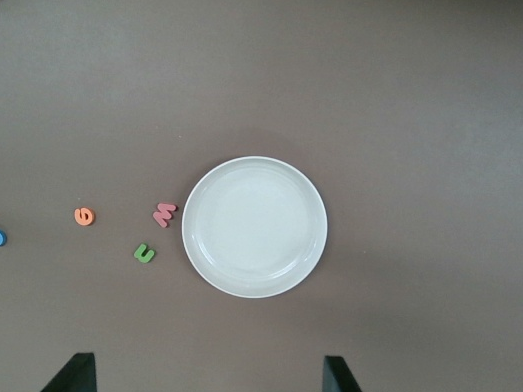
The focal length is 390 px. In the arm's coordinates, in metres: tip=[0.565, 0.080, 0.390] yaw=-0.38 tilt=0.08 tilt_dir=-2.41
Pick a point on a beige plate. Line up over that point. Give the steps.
Beige plate: pixel (254, 227)
Spot straight below the gripper: (237, 215)
Error right in the image ~ 0.023 m
Error up in the image ~ -0.018 m
Image right, in the arm's axes = (cos(yaw), sin(yaw)) = (cos(-0.38), sin(-0.38)) = (0.929, -0.371)
Image up, in the arm's axes = (-sin(yaw), cos(yaw)) = (0.371, 0.929)
Move = error right * image right + error up * image up = 0.023 * (0.929, -0.371) + (-0.018) * (0.371, 0.929) = (0.015, -0.025) m
Target = tip + move = (0.565, 0.080) + (0.015, -0.025) = (0.580, 0.055) m
Distance to move = sqrt(0.015**2 + (-0.025)**2) = 0.029 m
Lined up before the move (within 0.02 m)? 0.029 >= 0.02, so no
